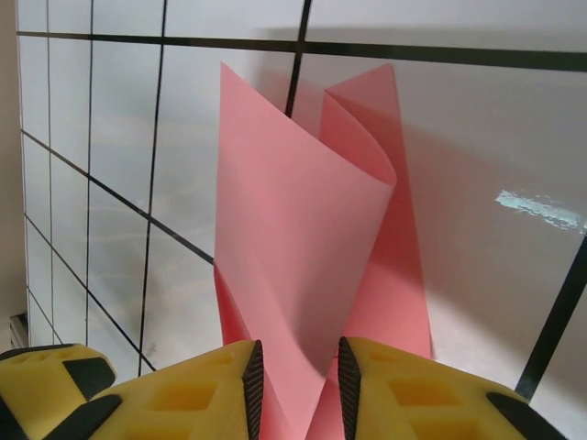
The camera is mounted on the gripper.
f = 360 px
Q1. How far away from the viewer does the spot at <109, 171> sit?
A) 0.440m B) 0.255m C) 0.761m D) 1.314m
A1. B

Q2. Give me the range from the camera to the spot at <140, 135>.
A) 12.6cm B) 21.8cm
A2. B

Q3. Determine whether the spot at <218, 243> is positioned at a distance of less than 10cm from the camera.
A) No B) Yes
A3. A

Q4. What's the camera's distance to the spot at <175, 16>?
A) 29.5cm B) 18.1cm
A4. B

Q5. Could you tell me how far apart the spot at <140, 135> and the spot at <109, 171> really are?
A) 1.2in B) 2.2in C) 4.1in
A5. B

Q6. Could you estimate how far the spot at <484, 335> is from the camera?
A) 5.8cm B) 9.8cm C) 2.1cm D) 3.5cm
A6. B

